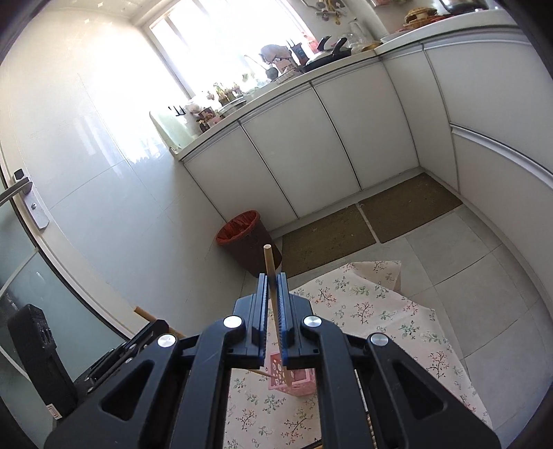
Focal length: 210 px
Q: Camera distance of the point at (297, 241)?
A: ~121.5 centimetres
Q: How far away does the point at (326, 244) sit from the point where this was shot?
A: ~107.6 centimetres
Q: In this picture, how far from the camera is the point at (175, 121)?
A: ~113.5 centimetres
